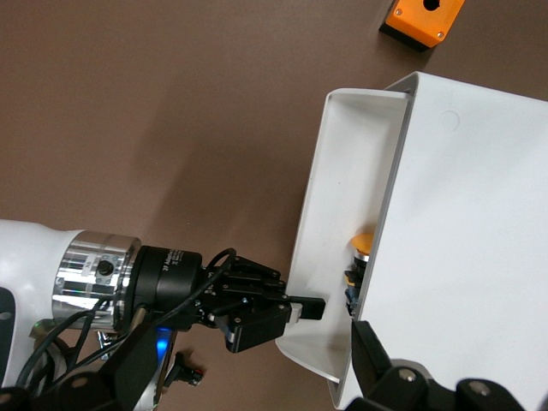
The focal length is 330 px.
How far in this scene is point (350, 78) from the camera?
50.7cm

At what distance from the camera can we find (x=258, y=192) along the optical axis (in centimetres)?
54.2

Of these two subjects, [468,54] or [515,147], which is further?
[468,54]

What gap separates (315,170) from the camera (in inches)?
12.54

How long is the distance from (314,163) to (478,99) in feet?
0.46

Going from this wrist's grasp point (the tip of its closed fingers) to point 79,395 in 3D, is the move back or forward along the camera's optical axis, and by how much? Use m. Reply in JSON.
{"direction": "back", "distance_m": 0.067}

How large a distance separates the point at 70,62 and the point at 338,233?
482mm

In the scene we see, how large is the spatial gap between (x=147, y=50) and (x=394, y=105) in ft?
1.32

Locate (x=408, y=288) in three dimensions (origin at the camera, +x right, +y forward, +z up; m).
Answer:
(0.106, 0.264, -0.065)

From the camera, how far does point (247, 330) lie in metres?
0.27

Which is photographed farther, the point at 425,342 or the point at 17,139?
the point at 17,139

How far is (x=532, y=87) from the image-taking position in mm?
510

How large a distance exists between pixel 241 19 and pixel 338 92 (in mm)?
301

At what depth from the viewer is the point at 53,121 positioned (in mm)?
519

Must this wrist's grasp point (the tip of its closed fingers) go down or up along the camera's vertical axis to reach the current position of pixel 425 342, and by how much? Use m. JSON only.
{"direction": "down", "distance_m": 0.054}

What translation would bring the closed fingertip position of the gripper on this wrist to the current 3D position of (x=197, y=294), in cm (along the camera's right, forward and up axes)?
(-5.5, 11.2, -1.3)

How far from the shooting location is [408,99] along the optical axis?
24.6 cm

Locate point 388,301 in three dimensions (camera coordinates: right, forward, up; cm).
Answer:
(9.1, 26.6, -7.7)

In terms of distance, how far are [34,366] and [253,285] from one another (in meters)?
0.17

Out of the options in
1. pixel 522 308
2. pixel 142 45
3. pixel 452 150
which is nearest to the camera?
pixel 452 150

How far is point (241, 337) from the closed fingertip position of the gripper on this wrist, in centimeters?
11.6

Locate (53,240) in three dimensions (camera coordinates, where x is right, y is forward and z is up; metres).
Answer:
(-0.182, 0.268, -0.027)

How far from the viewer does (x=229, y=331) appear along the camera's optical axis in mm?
267

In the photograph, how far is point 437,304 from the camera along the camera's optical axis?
26.8 cm

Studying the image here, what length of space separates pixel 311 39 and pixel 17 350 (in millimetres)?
502

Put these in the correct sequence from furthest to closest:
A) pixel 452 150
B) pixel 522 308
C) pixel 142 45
pixel 142 45, pixel 522 308, pixel 452 150

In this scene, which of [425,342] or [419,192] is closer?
[419,192]
